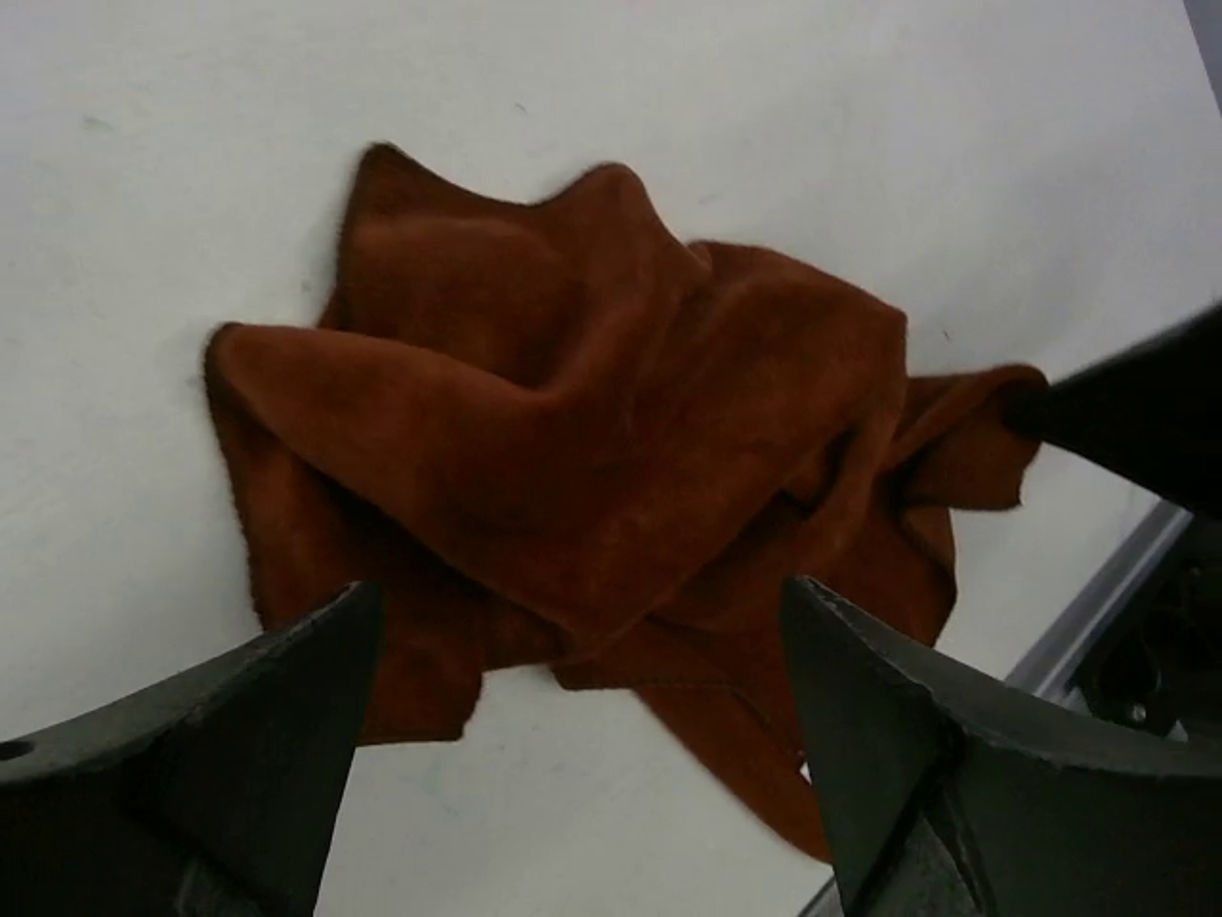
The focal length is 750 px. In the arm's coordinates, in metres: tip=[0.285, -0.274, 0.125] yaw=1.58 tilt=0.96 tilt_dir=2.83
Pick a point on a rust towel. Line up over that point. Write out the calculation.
Rust towel: pixel (594, 430)
Where the gripper would land: (477, 559)
Error right in the image ~ 0.036 m
Error up in the image ~ 0.041 m
Image right, in the arm's axes = (cos(yaw), sin(yaw)) = (cos(1.58), sin(1.58)) = (-0.009, 1.000)
Image up, in the arm's axes = (-sin(yaw), cos(yaw)) = (-1.000, -0.009)
Move = error right * image right + error up * image up = 0.036 * (-0.009, 1.000) + 0.041 * (-1.000, -0.009) = (-0.041, 0.036) m
Goal = tip + move = (0.285, -0.274) + (-0.041, 0.036) = (0.244, -0.238) m
Length of the move = sqrt((-0.041)**2 + 0.036**2) = 0.055 m
Lined up before the move (within 0.02 m)? 0.055 >= 0.02, so no
